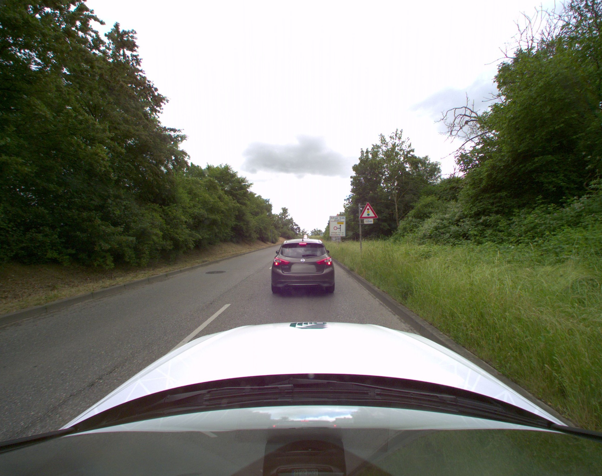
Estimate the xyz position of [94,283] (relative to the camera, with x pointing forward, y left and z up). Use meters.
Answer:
(6.82, 6.39, -1.41)

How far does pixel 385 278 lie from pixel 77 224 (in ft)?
33.2

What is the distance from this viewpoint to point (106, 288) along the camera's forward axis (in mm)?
6256

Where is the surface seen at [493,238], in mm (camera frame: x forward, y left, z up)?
(11174, -9363, -82)

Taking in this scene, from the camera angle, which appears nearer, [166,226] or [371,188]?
[166,226]

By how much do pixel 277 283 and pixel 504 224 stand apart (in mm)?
11347

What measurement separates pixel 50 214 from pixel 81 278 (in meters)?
2.22

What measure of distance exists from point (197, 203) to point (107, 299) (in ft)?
32.7

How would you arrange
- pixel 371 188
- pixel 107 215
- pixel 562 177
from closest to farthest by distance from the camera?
pixel 107 215 → pixel 562 177 → pixel 371 188

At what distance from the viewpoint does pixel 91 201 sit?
27.3 ft

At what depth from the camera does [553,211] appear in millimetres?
10227

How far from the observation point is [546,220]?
28.2 feet

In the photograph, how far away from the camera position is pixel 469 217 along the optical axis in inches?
529

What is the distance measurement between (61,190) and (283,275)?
277 inches

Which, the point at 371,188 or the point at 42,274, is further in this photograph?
the point at 371,188

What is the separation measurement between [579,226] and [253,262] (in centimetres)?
1374

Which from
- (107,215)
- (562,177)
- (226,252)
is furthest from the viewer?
(226,252)

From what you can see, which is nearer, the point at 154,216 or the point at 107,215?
the point at 107,215

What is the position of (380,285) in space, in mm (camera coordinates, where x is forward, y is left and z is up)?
(6182, -2063, -1319)

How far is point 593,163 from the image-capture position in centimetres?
917

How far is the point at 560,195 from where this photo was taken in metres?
10.7

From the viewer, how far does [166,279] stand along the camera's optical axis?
8418 millimetres

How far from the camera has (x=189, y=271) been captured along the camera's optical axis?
10.3m
